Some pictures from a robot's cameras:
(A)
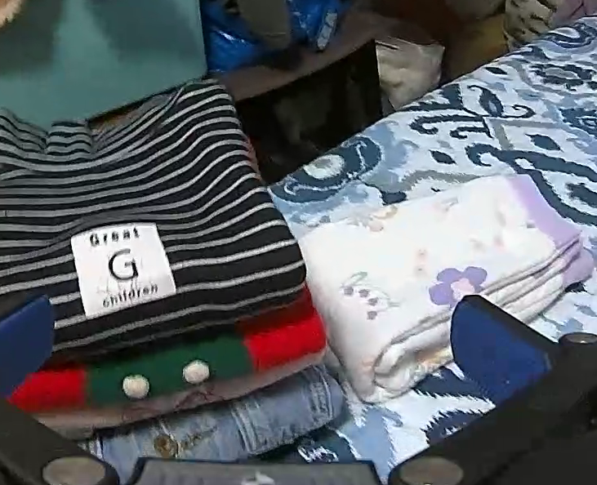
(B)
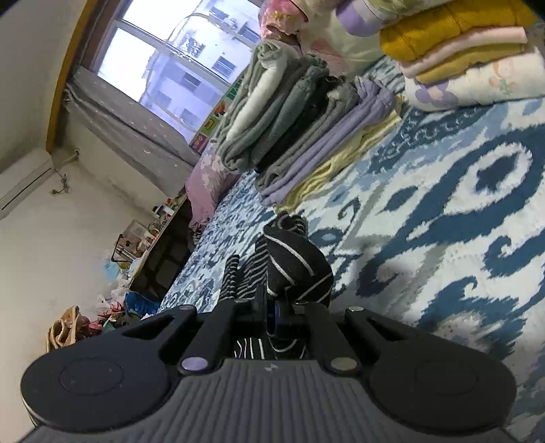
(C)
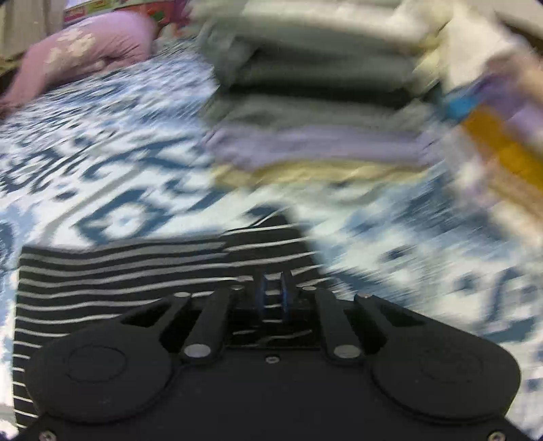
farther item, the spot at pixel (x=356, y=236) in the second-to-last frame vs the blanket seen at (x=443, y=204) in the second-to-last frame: The spot at pixel (x=356, y=236) in the second-to-last frame
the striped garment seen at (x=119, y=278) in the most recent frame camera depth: 142 millimetres
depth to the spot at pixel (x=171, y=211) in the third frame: 205 millimetres
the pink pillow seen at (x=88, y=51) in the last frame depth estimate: 565 millimetres
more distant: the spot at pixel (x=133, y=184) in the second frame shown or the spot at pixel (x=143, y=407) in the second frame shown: The spot at pixel (x=133, y=184) in the second frame shown
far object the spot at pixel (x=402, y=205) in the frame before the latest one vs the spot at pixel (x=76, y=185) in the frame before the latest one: The spot at pixel (x=76, y=185) in the frame before the latest one
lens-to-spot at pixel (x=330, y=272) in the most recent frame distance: 181 millimetres
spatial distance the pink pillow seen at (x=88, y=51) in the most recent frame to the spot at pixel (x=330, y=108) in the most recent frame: 926 millimetres
